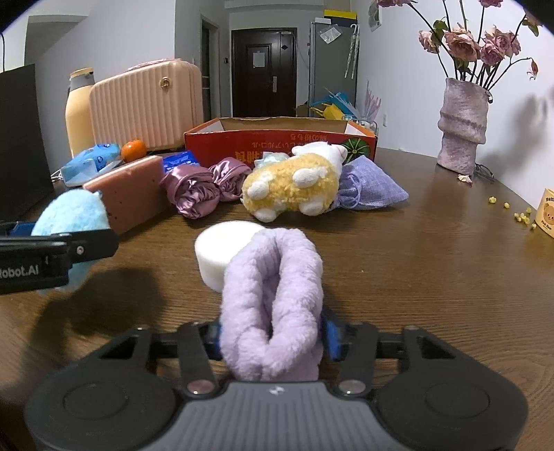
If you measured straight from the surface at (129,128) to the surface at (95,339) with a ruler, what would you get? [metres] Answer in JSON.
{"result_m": 0.593}

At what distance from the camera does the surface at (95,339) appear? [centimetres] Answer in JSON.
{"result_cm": 14.6}

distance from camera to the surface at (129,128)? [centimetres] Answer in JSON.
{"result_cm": 53.0}

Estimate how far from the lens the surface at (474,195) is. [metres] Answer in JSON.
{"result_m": 0.392}

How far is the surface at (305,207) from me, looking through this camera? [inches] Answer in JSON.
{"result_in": 9.8}

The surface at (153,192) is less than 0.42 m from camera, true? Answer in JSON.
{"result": true}

